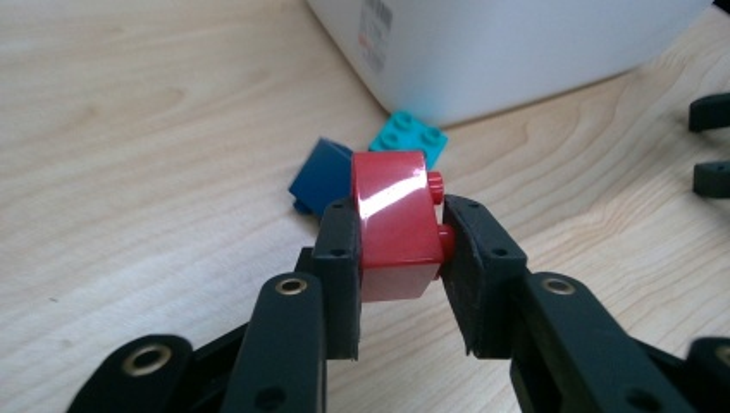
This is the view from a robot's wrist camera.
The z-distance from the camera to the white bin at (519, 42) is 0.173 metres.
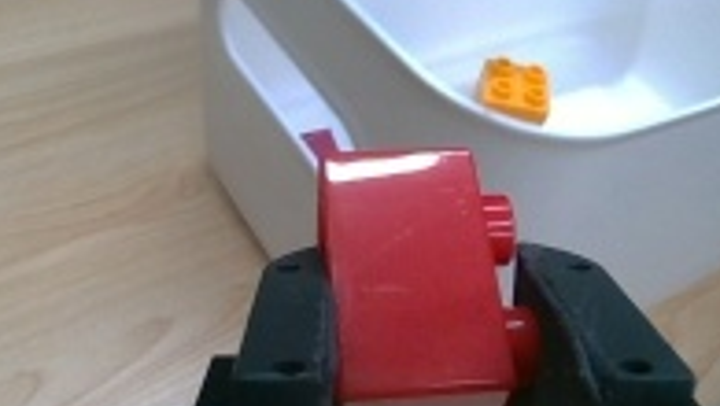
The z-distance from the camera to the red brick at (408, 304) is 0.098 metres.
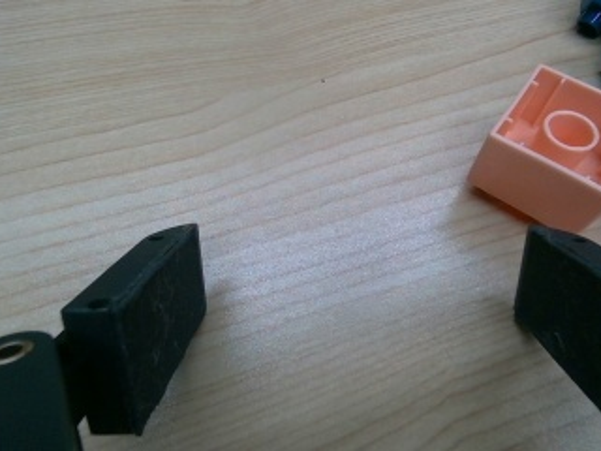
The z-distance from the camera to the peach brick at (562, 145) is 0.095 metres.
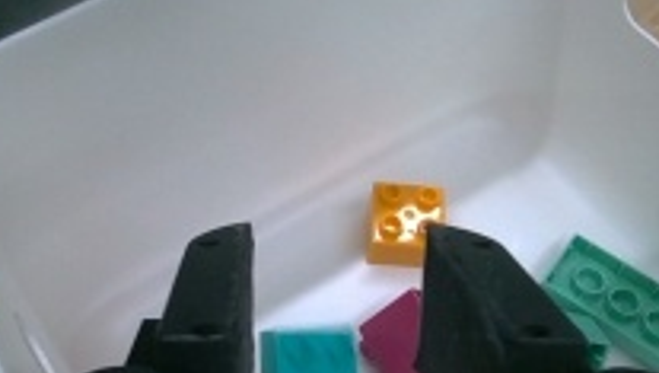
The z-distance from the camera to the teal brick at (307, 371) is 0.256 metres.
